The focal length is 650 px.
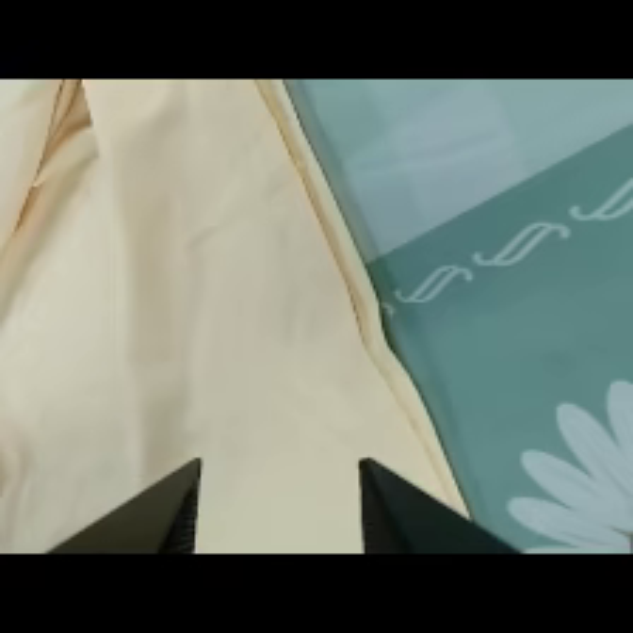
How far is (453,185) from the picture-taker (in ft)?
0.771

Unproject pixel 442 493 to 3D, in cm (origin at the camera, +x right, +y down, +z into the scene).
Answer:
(6.8, 5.8, 26.3)

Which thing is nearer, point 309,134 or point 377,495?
point 377,495

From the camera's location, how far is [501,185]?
0.224 m

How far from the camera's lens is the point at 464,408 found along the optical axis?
25.1cm

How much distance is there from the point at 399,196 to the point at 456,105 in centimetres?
3.7

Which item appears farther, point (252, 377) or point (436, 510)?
point (252, 377)

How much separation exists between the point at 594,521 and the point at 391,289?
11.2 centimetres

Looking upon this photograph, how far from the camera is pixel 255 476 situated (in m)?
0.328

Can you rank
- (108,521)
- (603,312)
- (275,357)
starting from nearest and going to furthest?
(108,521) < (603,312) < (275,357)

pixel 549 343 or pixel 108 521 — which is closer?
pixel 108 521

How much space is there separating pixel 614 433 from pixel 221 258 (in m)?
0.182

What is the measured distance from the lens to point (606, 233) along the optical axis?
207mm

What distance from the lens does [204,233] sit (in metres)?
0.313

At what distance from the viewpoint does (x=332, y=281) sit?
0.277 m

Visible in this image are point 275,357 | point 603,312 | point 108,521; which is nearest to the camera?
point 108,521

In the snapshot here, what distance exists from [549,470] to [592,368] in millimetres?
42

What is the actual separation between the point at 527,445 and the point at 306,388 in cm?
9.9

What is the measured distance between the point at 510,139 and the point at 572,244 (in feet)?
0.135

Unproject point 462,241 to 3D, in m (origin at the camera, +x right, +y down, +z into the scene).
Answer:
(0.069, -0.040, 0.237)

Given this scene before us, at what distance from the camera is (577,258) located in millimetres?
214

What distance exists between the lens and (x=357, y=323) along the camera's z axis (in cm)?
27.7

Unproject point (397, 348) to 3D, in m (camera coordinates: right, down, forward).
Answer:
(0.050, -0.001, 0.265)
